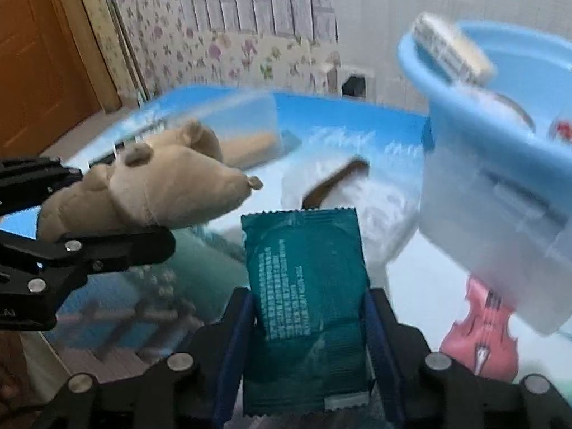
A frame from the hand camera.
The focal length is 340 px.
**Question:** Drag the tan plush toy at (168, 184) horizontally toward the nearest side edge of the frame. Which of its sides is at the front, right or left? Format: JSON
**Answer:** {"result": "left"}

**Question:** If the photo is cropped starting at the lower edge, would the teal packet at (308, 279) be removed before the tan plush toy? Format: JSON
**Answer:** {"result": "yes"}

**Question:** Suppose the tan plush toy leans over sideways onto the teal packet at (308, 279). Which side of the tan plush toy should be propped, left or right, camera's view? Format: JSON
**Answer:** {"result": "right"}

